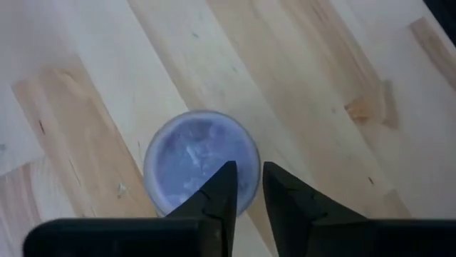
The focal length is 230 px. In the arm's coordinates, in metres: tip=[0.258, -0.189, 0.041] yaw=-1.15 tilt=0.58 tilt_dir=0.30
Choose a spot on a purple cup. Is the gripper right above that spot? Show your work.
Purple cup: at (201, 163)
Going straight down, the gripper lands at: (250, 171)
Error right in the image: about -0.024 m
Error up in the image: about 0.003 m
Image right, in the arm's axes = (cos(yaw), sin(yaw)) = (cos(-1.15), sin(-1.15)) = (0.408, -0.913)
Image up, in the arm's axes = (-sin(yaw), cos(yaw)) = (0.913, 0.408)
Move = error right * image right + error up * image up = -0.024 * (0.408, -0.913) + 0.003 * (0.913, 0.408) = (-0.007, 0.023) m
Target = tip + move = (0.258, -0.189) + (-0.007, 0.023) = (0.251, -0.166) m
Length of the move = sqrt((-0.007)^2 + 0.023^2) = 0.024 m
Lined up (within 0.02 m)? 0.024 >= 0.02, so no
